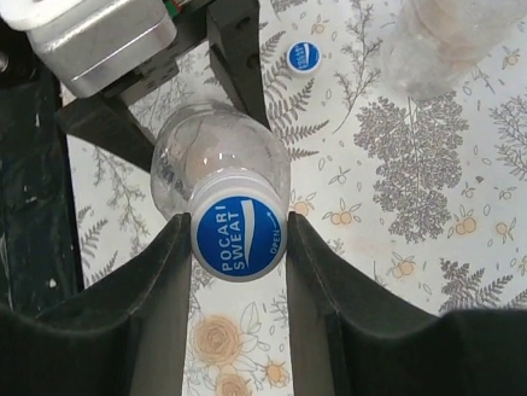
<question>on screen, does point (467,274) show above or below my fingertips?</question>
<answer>below</answer>
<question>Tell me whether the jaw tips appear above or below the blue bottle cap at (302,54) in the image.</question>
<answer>below</answer>
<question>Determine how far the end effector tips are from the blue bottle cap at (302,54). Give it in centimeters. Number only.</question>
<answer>27.2</answer>
